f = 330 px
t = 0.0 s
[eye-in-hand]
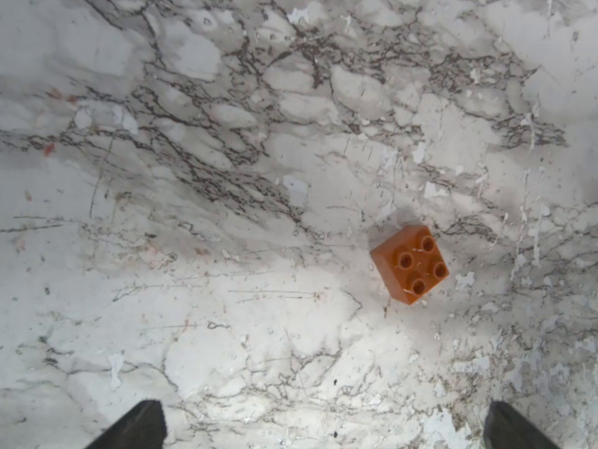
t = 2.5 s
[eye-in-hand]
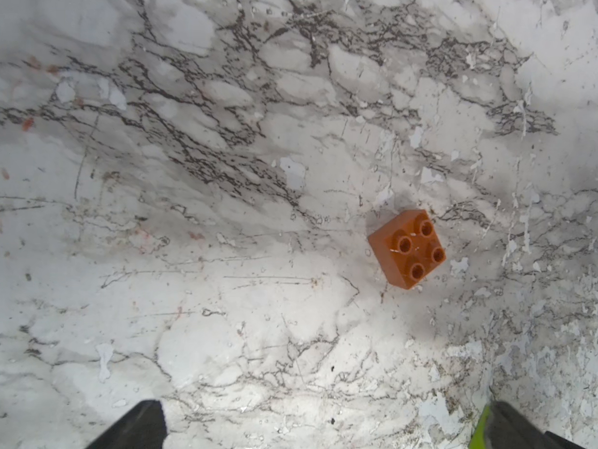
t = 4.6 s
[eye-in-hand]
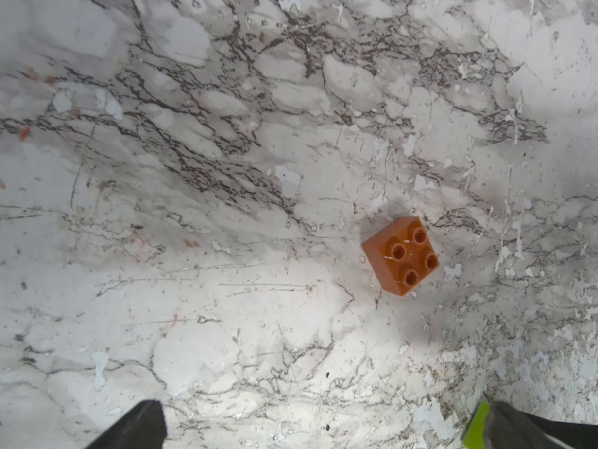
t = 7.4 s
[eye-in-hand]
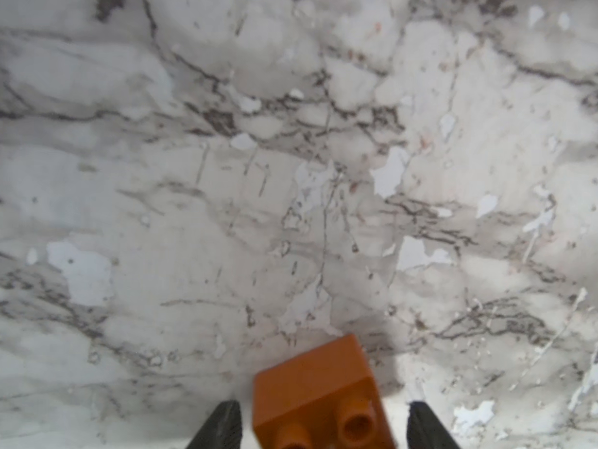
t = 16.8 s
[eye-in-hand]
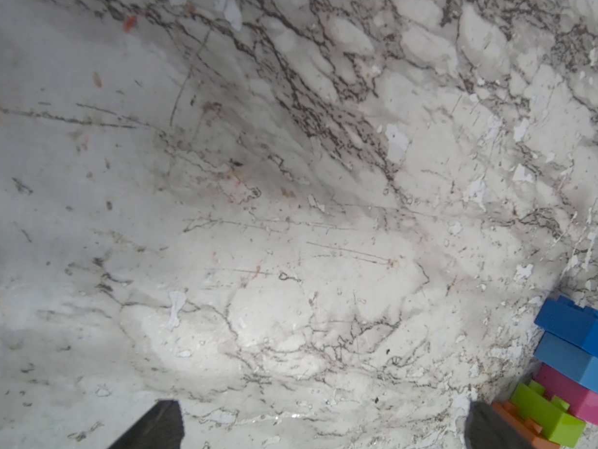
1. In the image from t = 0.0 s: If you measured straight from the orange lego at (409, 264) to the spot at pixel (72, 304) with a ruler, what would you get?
0.167 metres
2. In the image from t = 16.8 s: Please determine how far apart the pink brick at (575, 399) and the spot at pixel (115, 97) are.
0.301 metres
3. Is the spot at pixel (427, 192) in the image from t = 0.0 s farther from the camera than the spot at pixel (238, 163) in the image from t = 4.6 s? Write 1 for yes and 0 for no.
1
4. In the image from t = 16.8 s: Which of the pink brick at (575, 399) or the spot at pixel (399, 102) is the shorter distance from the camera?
the spot at pixel (399, 102)
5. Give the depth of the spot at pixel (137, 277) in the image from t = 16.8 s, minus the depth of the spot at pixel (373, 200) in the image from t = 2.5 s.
-0.056 metres
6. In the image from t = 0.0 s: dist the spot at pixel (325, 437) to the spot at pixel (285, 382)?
0.040 metres
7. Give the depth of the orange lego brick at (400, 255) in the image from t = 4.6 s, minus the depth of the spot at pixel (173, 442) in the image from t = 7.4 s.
0.078 metres
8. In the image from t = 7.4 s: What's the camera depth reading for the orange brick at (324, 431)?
0.079 metres
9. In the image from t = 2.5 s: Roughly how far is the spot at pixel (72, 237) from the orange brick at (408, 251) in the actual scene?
0.160 metres
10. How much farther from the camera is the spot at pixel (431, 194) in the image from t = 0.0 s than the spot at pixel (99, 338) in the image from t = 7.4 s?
0.113 metres
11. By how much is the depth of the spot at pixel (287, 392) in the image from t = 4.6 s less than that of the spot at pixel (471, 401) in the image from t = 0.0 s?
0.029 metres
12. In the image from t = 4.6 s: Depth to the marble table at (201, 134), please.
0.166 metres
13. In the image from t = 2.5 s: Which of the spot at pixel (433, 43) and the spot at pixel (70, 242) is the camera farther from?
the spot at pixel (433, 43)
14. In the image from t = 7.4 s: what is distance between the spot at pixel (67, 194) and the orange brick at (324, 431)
0.081 metres
